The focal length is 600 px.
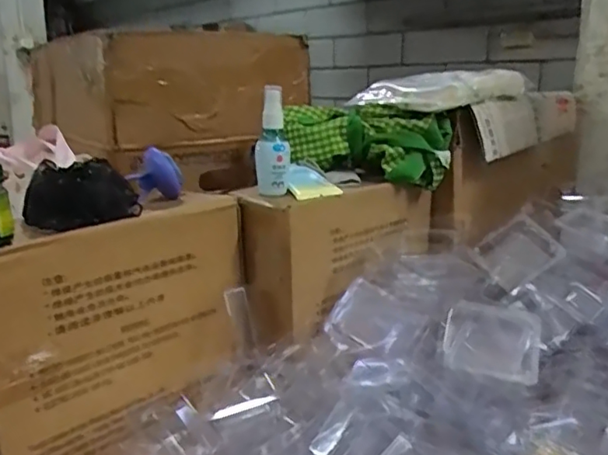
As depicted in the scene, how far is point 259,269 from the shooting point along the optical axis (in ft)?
2.240

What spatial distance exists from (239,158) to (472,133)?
34.1cm

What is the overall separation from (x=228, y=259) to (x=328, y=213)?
125mm

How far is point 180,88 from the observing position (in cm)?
81.6

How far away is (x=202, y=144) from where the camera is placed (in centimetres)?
87.2

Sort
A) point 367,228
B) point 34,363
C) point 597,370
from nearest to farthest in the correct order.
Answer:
1. point 34,363
2. point 597,370
3. point 367,228

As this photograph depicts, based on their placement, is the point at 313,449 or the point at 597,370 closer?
the point at 313,449

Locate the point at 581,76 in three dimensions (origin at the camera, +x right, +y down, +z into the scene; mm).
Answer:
(466, -254, 1004)

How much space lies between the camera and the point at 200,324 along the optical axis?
65.1 centimetres

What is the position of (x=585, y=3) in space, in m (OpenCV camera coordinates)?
(0.463, -0.369, 0.982)

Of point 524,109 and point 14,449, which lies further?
point 524,109

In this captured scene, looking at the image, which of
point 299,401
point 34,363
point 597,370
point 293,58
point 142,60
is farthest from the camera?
point 293,58

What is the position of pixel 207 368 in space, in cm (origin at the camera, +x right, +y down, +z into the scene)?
(-10.4, 15.2, 64.4)

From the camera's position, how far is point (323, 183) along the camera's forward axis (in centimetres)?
71.4

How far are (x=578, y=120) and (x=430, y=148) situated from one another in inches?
16.42

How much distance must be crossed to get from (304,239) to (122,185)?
20.0 centimetres

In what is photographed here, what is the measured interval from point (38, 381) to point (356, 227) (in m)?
0.380

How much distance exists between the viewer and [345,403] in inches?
22.90

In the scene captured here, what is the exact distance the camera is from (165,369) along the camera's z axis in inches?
24.33

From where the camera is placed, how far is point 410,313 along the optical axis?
64.8 cm

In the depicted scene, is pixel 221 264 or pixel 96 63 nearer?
pixel 221 264

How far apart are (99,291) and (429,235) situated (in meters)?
0.464

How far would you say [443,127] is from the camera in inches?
30.30
